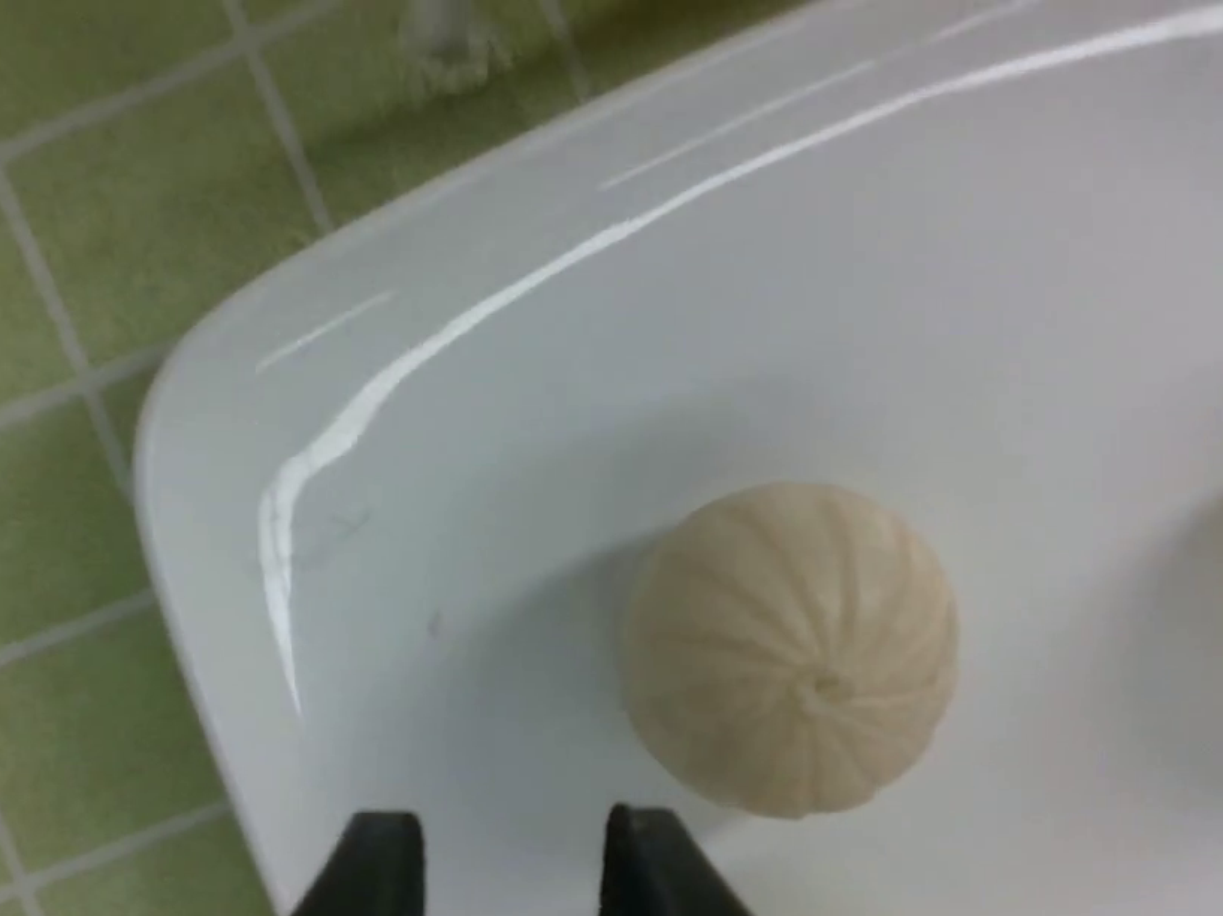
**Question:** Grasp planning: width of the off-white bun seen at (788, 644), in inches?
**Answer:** Around 2 in across.

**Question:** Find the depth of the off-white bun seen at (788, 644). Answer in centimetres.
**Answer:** 20 cm, roughly.

